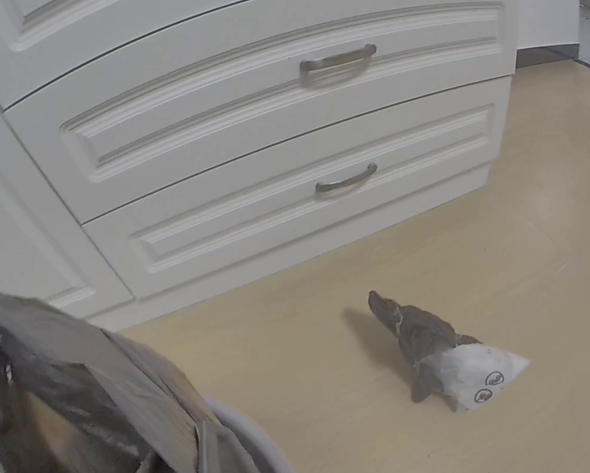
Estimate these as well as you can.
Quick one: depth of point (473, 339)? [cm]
40.2 centimetres
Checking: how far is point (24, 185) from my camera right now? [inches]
11.3 inches
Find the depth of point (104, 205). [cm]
35.8 centimetres
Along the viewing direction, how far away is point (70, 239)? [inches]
14.2 inches
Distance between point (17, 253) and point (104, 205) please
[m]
0.161 metres
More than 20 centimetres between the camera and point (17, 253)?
Yes
